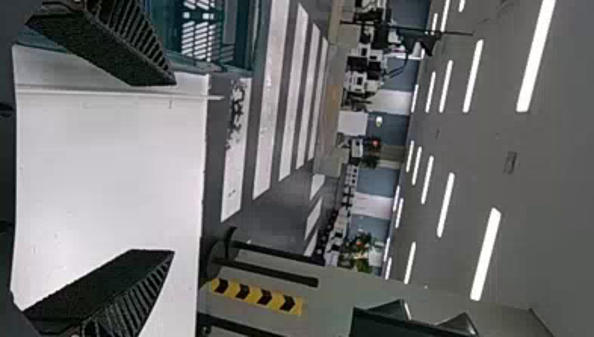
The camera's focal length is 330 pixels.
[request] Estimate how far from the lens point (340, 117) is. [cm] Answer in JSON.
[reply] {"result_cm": 875.8}
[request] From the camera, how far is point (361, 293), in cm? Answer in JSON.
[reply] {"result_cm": 281.1}
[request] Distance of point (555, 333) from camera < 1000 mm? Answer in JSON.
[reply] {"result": false}
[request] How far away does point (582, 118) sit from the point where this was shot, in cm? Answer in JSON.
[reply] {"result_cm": 263.1}
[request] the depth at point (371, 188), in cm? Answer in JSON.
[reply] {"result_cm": 1341.0}
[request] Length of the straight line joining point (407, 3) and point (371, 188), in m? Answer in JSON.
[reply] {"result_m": 7.551}
